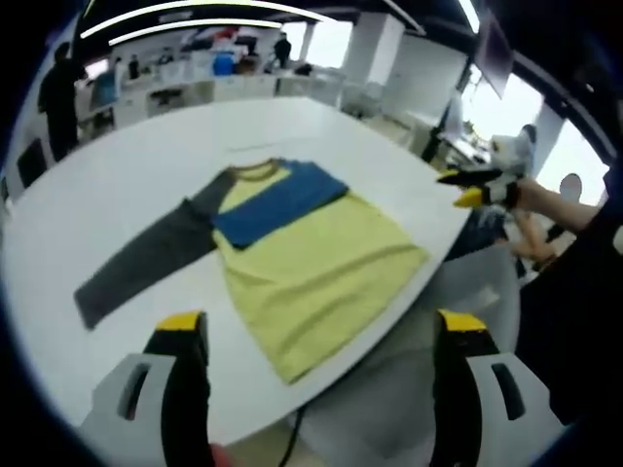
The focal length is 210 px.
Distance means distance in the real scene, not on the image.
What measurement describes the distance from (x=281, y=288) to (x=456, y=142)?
3.361ft

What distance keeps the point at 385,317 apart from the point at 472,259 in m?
0.245

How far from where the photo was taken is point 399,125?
165.02 inches

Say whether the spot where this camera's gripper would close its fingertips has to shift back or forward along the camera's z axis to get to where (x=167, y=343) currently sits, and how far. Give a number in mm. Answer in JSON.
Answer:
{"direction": "back", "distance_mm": 65}

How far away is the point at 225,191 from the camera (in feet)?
1.317

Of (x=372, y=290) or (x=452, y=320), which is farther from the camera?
(x=372, y=290)

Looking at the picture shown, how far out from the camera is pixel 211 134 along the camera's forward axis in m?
0.580

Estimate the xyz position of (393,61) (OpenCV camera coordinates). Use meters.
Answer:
(1.640, -3.669, 3.234)

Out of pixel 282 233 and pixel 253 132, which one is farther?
pixel 253 132

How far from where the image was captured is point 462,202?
0.878 ft

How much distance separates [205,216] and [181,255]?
0.302ft

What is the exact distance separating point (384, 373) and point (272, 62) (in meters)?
3.029

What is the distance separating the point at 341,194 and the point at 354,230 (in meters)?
0.108

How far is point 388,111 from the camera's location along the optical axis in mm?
4271

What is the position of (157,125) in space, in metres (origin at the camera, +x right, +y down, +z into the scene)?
(-0.695, -0.443, 0.597)

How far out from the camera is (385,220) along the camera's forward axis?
451 millimetres

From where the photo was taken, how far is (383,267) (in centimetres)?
35.9

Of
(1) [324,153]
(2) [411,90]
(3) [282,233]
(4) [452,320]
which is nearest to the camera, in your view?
(4) [452,320]

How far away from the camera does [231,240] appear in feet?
1.039

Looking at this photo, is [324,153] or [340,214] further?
[324,153]

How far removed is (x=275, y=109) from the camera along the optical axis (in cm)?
87.9

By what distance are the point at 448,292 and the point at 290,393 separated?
330 mm

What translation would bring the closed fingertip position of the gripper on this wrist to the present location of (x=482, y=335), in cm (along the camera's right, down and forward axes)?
(7.8, -0.1, -6.1)

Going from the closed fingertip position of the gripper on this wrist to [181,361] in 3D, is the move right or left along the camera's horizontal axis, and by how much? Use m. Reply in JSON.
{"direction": "left", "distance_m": 0.051}

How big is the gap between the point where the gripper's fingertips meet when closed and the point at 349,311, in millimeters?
184

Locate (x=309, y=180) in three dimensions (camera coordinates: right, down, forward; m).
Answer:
(-0.025, -0.115, 0.489)

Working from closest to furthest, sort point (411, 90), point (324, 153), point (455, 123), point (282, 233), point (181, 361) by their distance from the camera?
1. point (181, 361)
2. point (282, 233)
3. point (324, 153)
4. point (455, 123)
5. point (411, 90)
